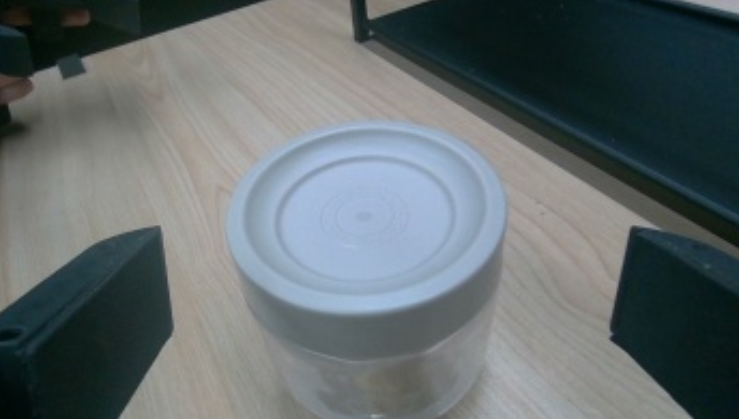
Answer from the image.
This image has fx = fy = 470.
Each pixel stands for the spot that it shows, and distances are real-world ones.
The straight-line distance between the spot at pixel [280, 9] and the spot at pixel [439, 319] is 44.9 centimetres.
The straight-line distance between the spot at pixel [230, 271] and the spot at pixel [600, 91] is 24.5 centimetres.
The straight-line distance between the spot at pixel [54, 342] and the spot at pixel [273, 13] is 47.3 centimetres.
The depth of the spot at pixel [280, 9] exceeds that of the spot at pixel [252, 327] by 27.6 centimetres.
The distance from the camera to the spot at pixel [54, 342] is 5.9 centimetres.
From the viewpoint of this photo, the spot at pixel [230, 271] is 22.8 centimetres away.
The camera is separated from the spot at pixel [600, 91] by 29.5 centimetres.
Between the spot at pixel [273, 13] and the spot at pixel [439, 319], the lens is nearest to the spot at pixel [439, 319].
